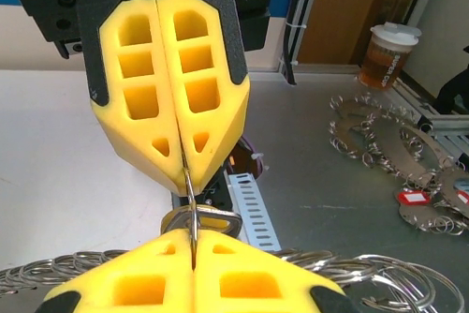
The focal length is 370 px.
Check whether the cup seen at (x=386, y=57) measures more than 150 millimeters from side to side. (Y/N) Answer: N
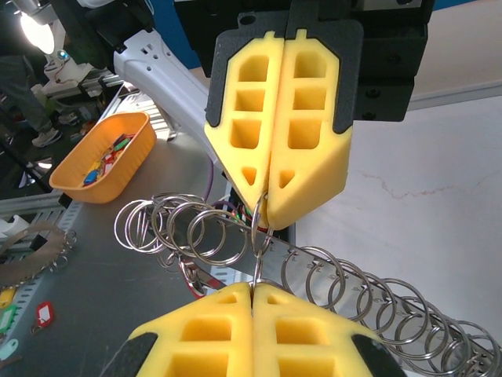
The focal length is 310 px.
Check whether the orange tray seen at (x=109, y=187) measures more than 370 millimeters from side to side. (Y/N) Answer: N
